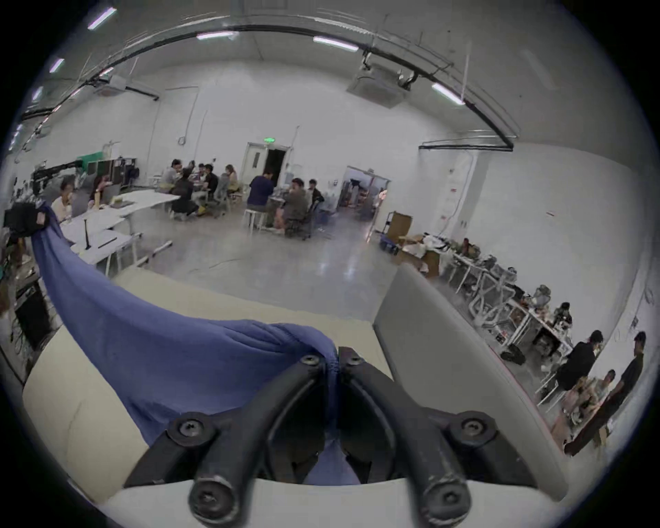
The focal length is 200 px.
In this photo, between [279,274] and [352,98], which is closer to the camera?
[279,274]

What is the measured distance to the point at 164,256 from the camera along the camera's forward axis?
206.8 cm

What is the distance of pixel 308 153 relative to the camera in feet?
19.132

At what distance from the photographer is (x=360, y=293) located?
2.826m

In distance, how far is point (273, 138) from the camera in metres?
5.436

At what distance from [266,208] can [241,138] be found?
3.811 meters

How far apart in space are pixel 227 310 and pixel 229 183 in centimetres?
445.4

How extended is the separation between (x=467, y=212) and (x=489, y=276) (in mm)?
5444

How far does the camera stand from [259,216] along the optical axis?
3948mm

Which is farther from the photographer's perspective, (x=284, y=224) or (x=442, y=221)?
(x=442, y=221)

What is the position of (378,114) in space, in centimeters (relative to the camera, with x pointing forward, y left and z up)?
(538.6, -168.3, 519.0)

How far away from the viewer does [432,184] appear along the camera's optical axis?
262.28 inches

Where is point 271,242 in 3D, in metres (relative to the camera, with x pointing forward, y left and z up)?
(3.622, 1.127, 0.421)

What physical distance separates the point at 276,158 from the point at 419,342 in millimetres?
6672

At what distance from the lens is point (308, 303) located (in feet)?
7.379

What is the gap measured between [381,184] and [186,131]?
25.424 ft

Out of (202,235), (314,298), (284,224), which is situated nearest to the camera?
(314,298)

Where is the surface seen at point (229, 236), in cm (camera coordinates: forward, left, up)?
(330.1, 185.5, 51.6)

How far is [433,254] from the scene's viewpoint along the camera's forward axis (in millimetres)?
4188

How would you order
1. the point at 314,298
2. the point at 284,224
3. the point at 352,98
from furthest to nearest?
the point at 352,98, the point at 284,224, the point at 314,298

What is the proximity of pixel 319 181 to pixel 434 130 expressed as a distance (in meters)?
5.015

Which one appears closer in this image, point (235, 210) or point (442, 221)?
point (235, 210)

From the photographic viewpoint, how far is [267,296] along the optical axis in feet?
6.947
